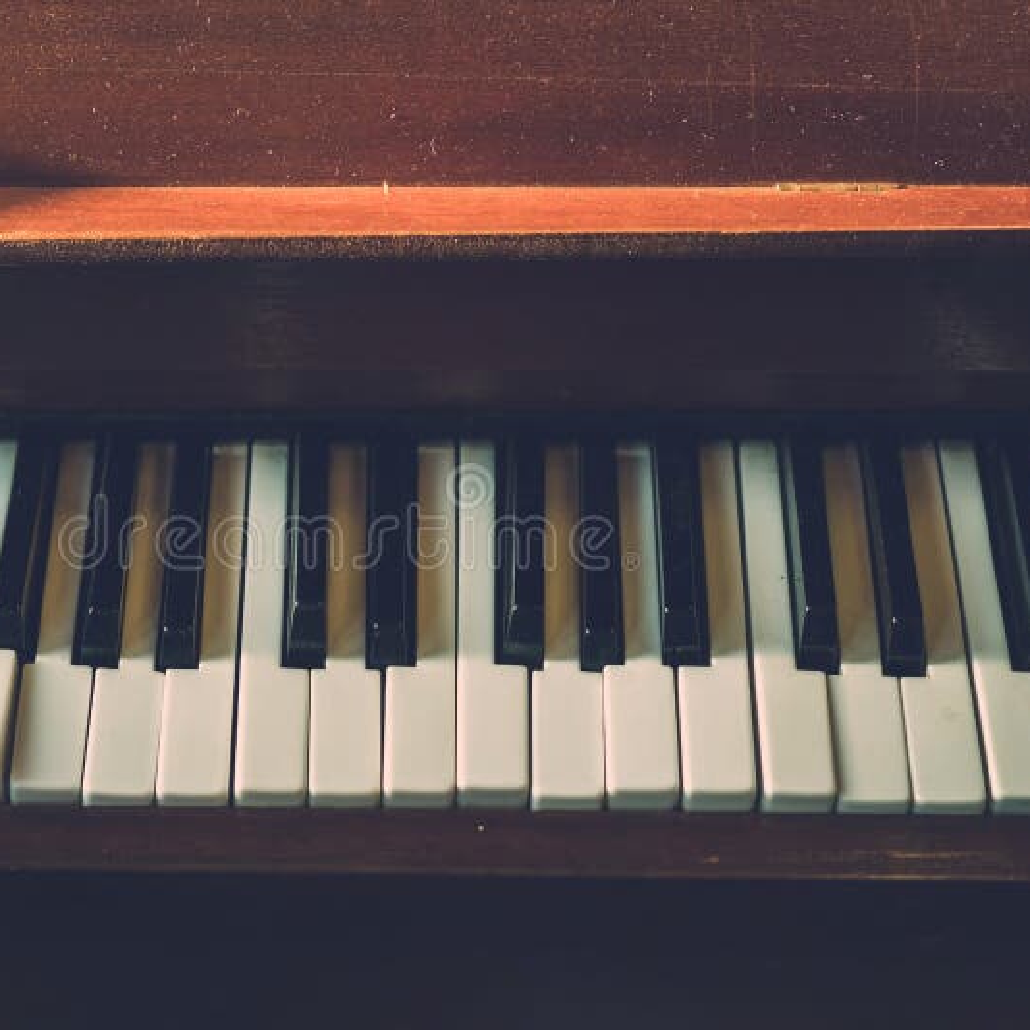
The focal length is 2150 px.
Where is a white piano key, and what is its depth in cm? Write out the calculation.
Pixel: (774, 652)
Edge pixels: (751, 440), (801, 811)
Size in the image = √((801 − 751)² + (811 − 440)²) = 374 px
Actual size ≈ 12.0 cm
Distance = focal length × actual size / size in the image = 2150 × 12.0 / 374 = 69.0 cm
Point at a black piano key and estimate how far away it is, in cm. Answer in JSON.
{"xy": [1023, 556], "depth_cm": 70.2}
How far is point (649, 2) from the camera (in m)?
0.668
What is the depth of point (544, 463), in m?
0.725
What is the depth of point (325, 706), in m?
0.684
